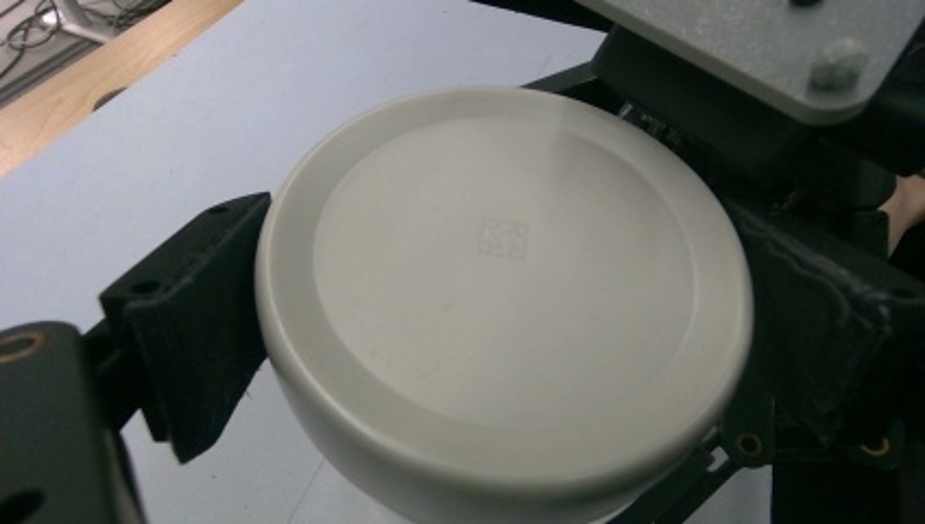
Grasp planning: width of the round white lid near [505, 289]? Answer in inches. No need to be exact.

3

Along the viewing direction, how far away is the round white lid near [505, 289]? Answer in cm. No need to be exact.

8

